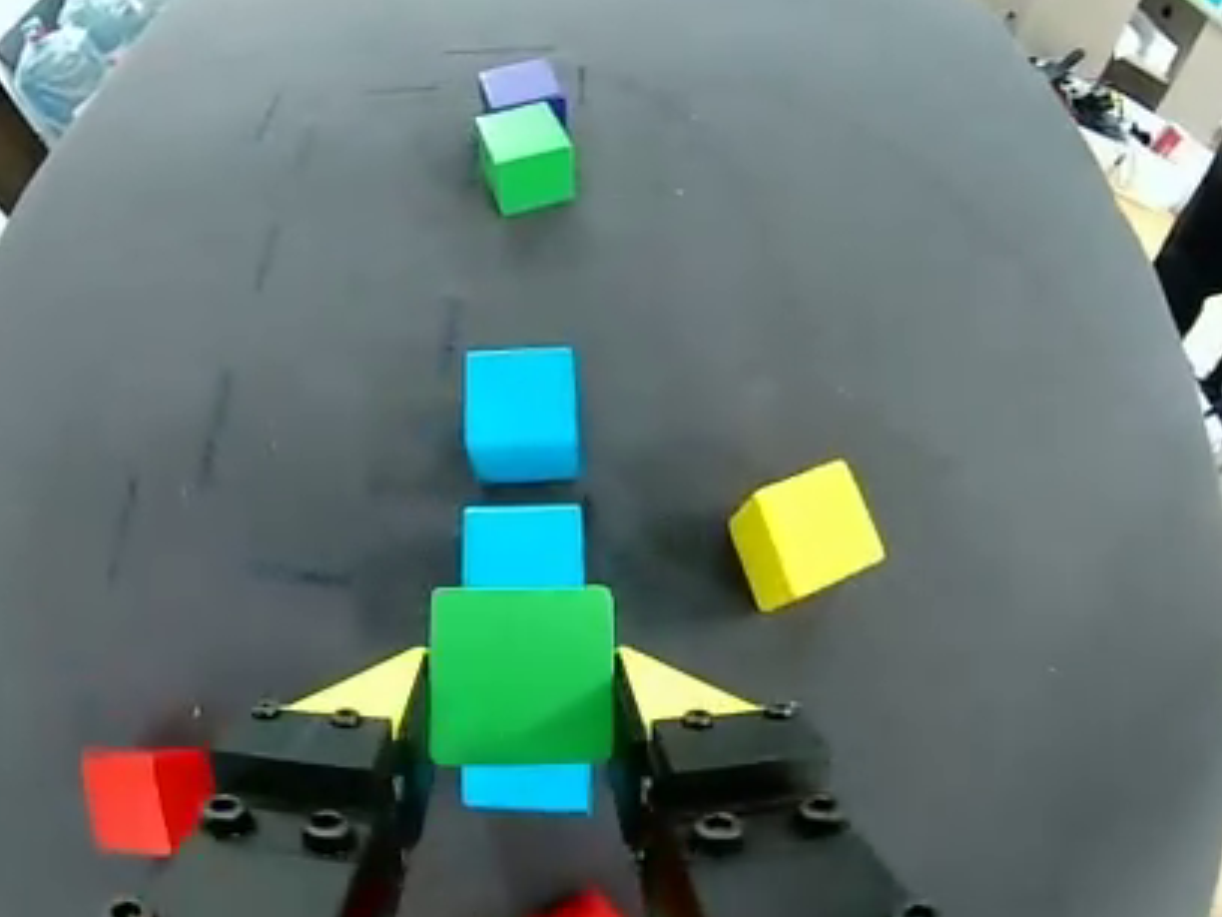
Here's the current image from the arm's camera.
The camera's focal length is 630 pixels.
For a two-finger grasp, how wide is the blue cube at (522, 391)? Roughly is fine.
Maybe 30 millimeters.

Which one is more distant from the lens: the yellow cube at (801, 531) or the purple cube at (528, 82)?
the purple cube

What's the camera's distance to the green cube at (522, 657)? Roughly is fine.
It's about 97 millimeters away.

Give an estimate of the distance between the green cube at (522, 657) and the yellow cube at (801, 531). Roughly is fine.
~91 millimeters

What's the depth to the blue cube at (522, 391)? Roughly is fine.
Somewhere near 176 millimeters.

